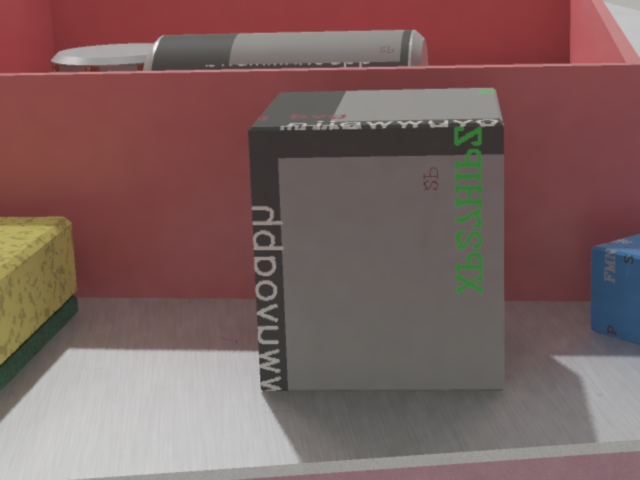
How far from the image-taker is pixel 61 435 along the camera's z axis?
0.344 meters

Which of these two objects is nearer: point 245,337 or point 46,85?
point 245,337

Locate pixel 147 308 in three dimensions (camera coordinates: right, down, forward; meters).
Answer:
(-0.056, 0.022, 0.449)

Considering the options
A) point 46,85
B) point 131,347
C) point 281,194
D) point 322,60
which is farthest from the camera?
point 322,60

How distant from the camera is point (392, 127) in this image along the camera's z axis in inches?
13.72

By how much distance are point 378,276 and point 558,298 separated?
4.03 inches

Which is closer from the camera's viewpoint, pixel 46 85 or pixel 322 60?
pixel 46 85

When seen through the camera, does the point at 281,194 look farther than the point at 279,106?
No

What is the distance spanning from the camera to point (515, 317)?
16.75 inches

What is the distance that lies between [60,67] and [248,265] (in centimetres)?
42.8

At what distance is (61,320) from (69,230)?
0.096ft

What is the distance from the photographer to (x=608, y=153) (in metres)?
0.427

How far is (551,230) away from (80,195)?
0.153m

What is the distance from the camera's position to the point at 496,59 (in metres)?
1.014

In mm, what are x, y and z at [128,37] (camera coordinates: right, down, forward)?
(-146, -154, 1050)

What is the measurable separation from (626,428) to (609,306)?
7.1 centimetres

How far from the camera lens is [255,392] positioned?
14.53 inches

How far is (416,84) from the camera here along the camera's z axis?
0.430m

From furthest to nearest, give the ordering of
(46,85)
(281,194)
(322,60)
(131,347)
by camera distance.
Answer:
(322,60), (46,85), (131,347), (281,194)

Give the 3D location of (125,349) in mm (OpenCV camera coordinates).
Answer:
(-57, 32, 408)

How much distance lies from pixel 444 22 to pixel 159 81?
0.599m

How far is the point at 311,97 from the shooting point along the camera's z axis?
0.400 meters

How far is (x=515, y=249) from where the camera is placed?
438 mm
